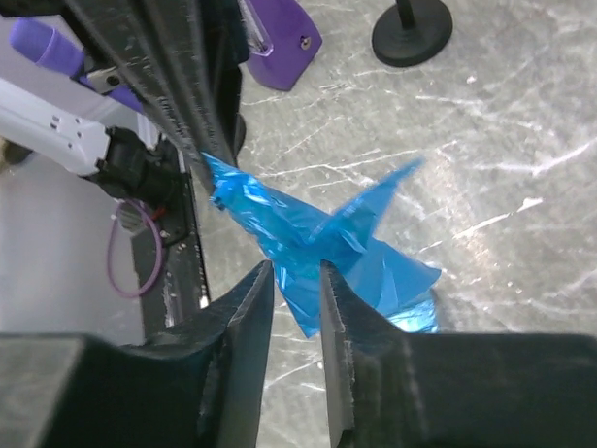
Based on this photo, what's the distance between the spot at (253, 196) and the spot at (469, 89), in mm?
426 mm
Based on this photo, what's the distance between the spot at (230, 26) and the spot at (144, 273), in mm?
516 mm
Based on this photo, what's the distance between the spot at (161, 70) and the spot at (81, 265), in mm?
664 mm
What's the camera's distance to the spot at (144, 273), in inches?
24.1 in
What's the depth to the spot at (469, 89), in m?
0.469 m
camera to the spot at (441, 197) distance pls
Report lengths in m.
0.445 m
